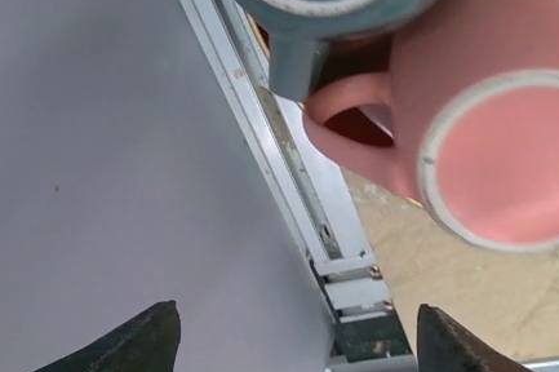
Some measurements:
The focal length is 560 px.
Which side would I find the pink mug on relative to my fingers, left or right? Answer: Right.
How far must you still advance to be level with the pink mug in mm? Answer: 34 millimeters.
